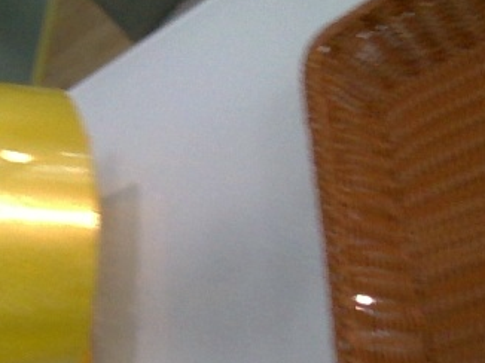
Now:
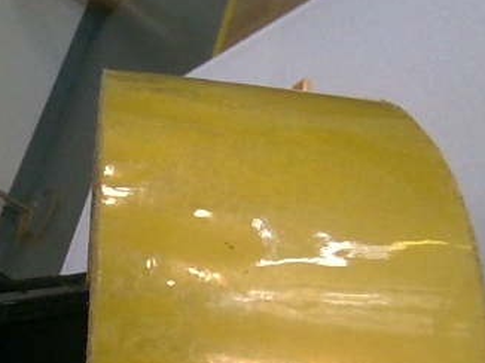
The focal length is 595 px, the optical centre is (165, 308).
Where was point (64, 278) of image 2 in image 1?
out of view
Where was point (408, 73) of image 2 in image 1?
[165, 128]
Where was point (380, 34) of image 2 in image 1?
[143, 101]
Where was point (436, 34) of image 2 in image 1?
[182, 99]
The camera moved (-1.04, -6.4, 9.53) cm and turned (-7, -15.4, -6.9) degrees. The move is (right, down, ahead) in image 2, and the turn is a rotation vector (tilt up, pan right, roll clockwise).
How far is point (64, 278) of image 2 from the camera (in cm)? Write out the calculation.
Same point in image 1: out of view, so can't triangulate
Estimated depth ≈ 15.4 cm
